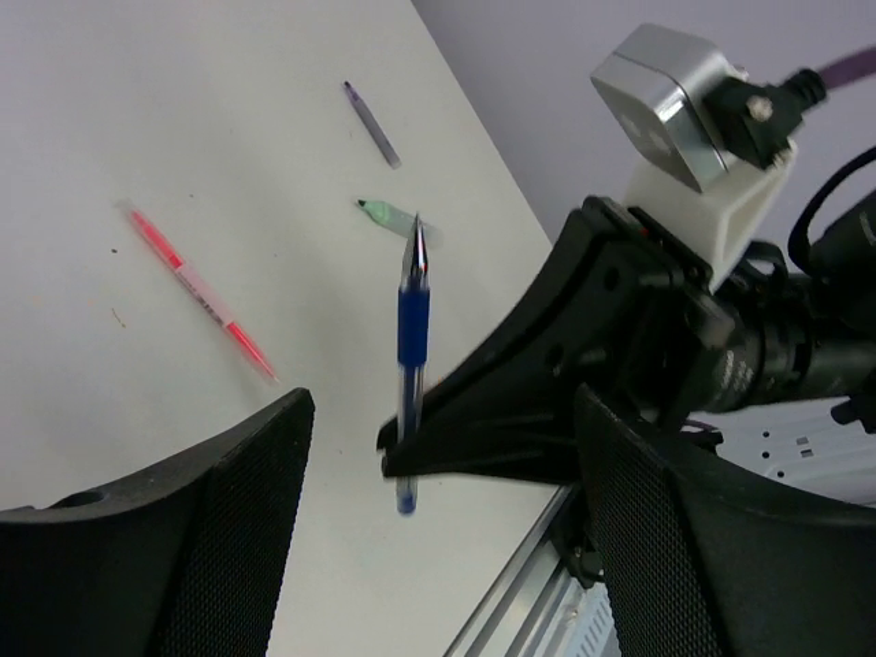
Approaching the blue pen @ <415, 266> to sweep it over to the red pen @ <208, 300>: come at it from the left or right, in camera terms? Right.
Filling the blank in 'the blue pen @ <415, 266> is to the ___ of the red pen @ <208, 300>', which word makes it true, right or left? Right.
